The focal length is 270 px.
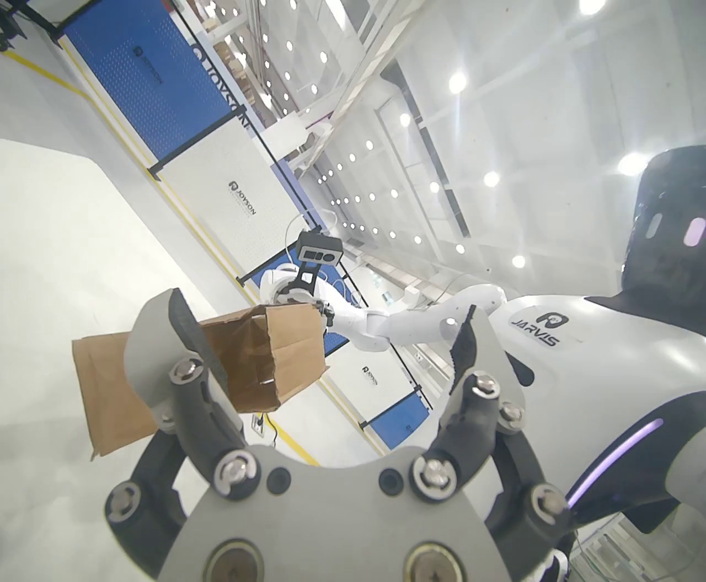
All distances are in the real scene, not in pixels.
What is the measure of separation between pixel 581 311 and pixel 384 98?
6.113 metres

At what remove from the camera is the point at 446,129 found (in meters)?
4.421

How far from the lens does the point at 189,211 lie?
9.001ft

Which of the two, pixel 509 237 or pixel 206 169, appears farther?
pixel 509 237

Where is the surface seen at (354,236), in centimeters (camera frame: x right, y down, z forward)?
(53.7, -179.4, 805.9)

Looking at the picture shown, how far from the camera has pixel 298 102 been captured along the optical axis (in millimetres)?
6422

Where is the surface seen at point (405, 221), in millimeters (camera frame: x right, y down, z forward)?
(1810, -1983, 7020)

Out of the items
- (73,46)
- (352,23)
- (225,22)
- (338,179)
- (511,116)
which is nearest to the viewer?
(73,46)

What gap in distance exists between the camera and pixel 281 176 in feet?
9.103

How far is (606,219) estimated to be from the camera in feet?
10.887

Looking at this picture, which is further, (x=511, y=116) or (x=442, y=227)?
(x=442, y=227)

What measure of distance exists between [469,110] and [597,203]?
7.342 feet

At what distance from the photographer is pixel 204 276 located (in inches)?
93.76

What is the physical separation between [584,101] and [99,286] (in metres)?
4.413

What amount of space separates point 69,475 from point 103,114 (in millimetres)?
3390

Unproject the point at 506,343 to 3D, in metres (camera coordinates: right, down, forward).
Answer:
(0.238, 0.067, 0.363)

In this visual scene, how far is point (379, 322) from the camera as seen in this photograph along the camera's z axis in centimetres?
62.2

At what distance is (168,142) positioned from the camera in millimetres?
2492

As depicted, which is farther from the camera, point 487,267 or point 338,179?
point 338,179

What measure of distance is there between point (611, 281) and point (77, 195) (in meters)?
5.579

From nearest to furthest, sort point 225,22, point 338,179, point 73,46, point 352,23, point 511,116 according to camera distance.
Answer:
point 73,46 → point 511,116 → point 352,23 → point 225,22 → point 338,179

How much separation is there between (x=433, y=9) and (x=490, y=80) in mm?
1194

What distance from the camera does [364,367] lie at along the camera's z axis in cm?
360.1
